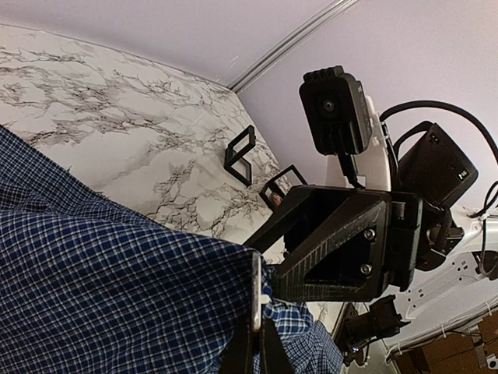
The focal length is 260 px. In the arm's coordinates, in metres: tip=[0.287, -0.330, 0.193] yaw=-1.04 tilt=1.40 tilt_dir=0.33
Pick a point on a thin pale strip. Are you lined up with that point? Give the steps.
Thin pale strip: at (257, 292)
Spot straight below the gripper: (214, 340)
Gap right in the picture ≈ -0.012 m (measured parallel to the ground, though from here the point appears right of the landing spot)
Gap up in the picture ≈ 0.007 m
Picture right, in the arm's axes = (cos(yaw), sin(yaw)) = (cos(-1.04), sin(-1.04)) = (0.506, -0.862)
Picture up, in the arm's axes = (-sin(yaw), cos(yaw)) = (0.862, 0.506)
Move = gap right × picture right + gap up × picture up = -0.012 × (0.506, -0.862) + 0.007 × (0.862, 0.506) = (0.000, 0.014) m
New position = tip + move = (0.287, -0.330) + (0.000, 0.014) = (0.287, -0.316) m
Length of the move = √(0.000² + 0.014²) = 0.014 m
Lined up (within 0.02 m)? 0.014 < 0.02, so yes
